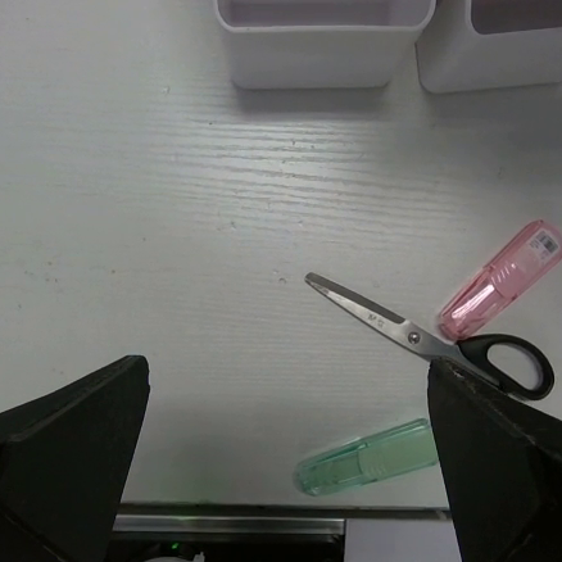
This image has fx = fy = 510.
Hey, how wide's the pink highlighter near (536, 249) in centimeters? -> 2.5 cm
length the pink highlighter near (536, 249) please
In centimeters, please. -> 8.6 cm
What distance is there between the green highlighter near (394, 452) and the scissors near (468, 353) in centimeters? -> 7.2 cm
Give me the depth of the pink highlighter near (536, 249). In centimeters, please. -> 28.5 cm
